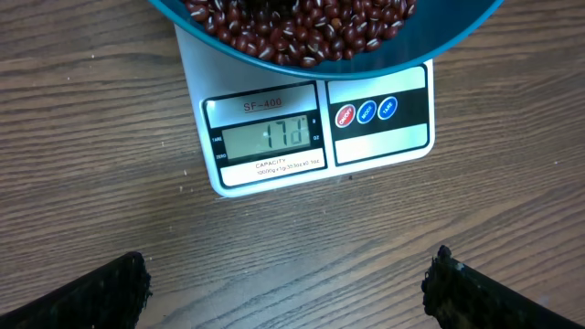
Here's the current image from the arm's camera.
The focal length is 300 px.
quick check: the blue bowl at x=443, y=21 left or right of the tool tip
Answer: Right.
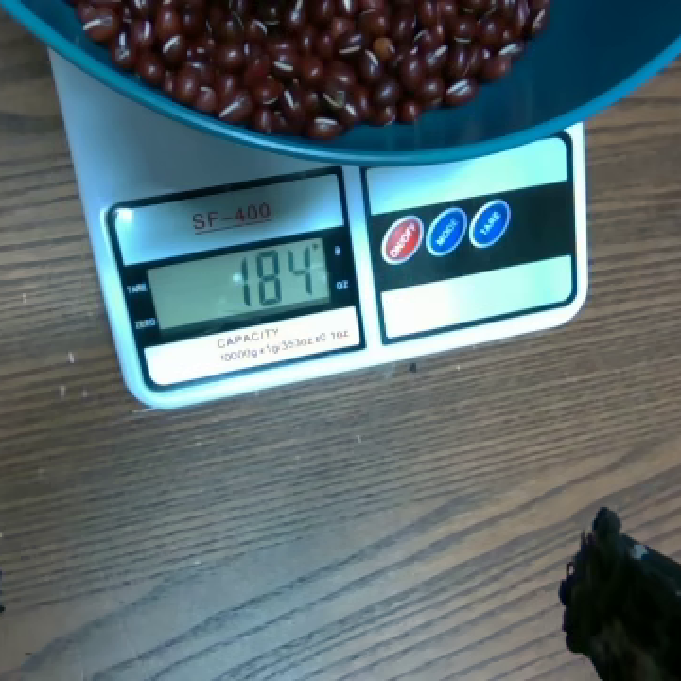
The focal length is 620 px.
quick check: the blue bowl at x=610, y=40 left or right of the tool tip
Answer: Right.
